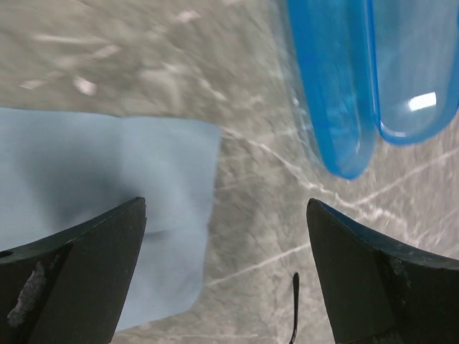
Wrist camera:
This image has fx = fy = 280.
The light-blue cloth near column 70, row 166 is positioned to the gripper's left.
